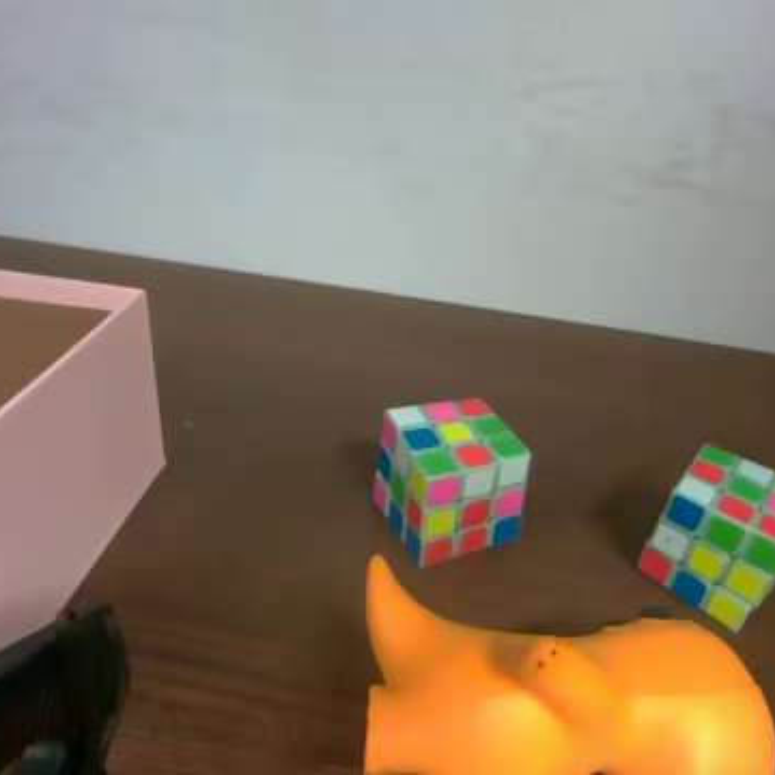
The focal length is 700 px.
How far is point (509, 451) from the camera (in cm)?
33.4
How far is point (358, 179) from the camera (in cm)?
58.3
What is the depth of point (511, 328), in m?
0.591
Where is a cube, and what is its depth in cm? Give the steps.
Pixel: (453, 453)
Opposite edges: (441, 404), (464, 555)
Apparent span = √((464 − 441)² + (555 − 404)²) = 153 px
True span ≈ 7.6 cm
Depth = focal length × true span / apparent span = 700 × 7.6 / 153 = 34.8 cm
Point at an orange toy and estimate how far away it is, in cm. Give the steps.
Pixel: (629, 700)
Opposite edges: (379, 665), (741, 665)
Apparent span = 741 − 379 = 362 px
True span ≈ 12.1 cm
Depth = focal length × true span / apparent span = 700 × 12.1 / 362 = 23.4 cm
